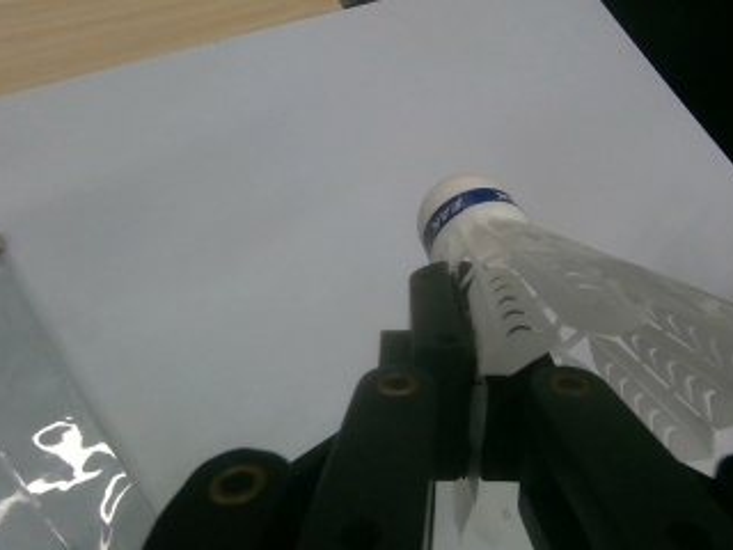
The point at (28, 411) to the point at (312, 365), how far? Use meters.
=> approximately 0.14 meters
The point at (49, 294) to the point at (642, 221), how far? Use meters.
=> approximately 0.44 meters
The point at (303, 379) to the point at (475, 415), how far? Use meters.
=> approximately 0.22 meters
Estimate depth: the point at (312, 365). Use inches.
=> approximately 12 inches
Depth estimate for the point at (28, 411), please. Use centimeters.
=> approximately 25 centimeters
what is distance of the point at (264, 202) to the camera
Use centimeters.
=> approximately 33 centimeters
